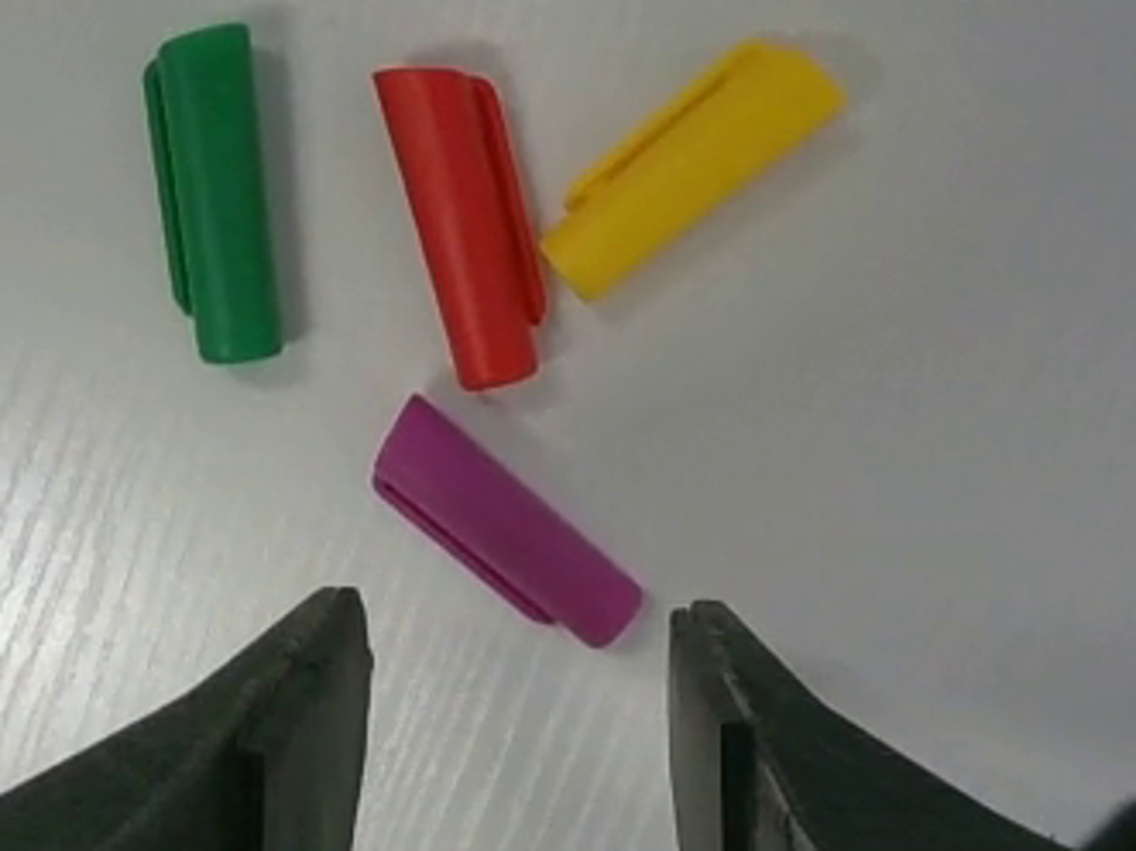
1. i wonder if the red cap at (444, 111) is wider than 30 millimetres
nope
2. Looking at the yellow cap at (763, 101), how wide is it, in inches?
~0.5 inches
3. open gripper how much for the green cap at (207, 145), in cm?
~1.3 centimetres
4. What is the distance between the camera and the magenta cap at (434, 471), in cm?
~17.5 centimetres
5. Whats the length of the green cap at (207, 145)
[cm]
~4.0 centimetres
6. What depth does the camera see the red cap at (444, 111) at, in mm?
~165 millimetres
